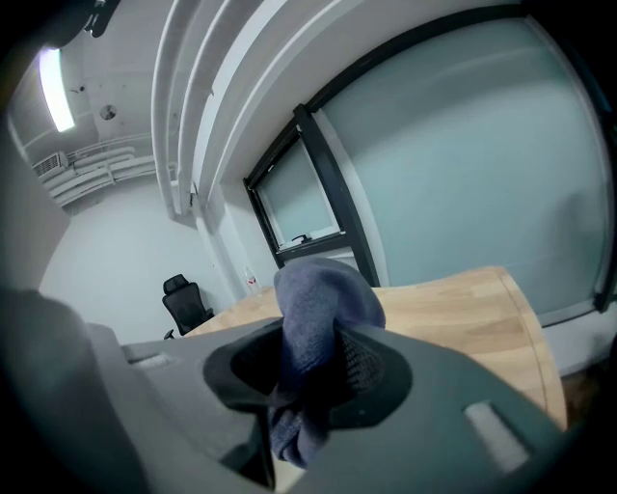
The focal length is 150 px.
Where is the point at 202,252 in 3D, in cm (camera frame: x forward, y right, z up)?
(187.9, -157.2, -10.7)

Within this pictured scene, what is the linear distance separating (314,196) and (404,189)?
0.585 meters

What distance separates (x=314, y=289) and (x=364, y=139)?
0.879 metres

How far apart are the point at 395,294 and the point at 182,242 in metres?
2.470

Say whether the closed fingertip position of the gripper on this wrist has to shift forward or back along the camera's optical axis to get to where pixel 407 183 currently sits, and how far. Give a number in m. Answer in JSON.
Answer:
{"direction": "forward", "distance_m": 0.511}

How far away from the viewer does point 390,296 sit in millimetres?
419

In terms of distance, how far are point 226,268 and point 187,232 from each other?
870mm

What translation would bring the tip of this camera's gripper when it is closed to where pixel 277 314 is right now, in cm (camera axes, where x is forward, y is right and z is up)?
(51.2, -13.9, -26.1)

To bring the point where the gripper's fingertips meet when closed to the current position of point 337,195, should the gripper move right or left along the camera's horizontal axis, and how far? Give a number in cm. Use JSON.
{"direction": "right", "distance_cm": 16.8}

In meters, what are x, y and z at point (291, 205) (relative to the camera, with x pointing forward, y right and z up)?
(1.203, -0.148, 0.331)

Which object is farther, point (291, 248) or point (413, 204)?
point (291, 248)

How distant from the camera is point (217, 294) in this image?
1894 millimetres

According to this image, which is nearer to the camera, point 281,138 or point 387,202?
point 387,202

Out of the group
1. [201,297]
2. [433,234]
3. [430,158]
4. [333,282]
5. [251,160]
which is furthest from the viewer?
[201,297]

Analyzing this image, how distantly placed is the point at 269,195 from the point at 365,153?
3.144 ft

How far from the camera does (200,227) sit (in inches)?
62.54

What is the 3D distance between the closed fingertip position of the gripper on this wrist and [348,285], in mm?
45

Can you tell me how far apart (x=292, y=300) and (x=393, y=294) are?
45.3cm

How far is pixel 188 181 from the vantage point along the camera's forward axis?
3.851 feet

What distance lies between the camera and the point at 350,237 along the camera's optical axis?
0.827 meters

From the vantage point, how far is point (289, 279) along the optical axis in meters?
0.111

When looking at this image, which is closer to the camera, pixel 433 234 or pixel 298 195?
pixel 433 234

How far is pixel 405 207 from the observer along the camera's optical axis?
0.665 metres

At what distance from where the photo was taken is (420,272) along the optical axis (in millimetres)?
712

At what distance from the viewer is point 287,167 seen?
3.516 feet

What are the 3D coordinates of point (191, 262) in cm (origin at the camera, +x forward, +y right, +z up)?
(174.2, -168.0, -25.4)

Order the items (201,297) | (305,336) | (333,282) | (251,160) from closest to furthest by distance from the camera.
(305,336) → (333,282) → (251,160) → (201,297)
